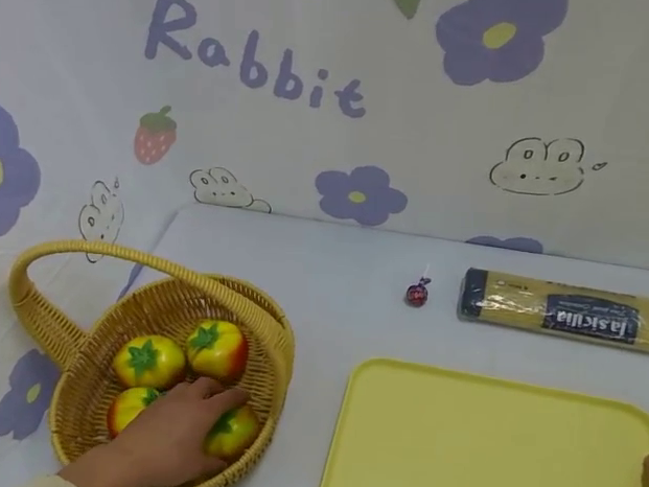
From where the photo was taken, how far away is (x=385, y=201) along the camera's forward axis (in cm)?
71.1

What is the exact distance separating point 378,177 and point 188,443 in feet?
1.40

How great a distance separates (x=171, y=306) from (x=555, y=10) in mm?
511

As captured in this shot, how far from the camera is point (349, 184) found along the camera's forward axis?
2.344 feet

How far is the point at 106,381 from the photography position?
59.4 centimetres

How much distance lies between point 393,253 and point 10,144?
46.0cm

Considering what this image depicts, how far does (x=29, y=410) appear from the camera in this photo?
0.54 metres

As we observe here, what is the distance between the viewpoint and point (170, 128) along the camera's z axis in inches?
27.58

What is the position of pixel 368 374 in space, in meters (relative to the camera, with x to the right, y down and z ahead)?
(0.048, 0.160, 0.589)

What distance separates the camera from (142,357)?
550mm

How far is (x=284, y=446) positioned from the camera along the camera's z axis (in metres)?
0.54

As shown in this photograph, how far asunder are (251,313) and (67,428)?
274 millimetres

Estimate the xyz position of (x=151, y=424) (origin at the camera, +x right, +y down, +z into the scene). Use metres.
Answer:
(-0.141, 0.164, 0.424)

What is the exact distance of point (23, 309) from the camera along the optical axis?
1.528ft

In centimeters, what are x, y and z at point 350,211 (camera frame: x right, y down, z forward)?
(3.4, -4.6, 73.6)

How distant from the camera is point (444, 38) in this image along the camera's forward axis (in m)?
0.52
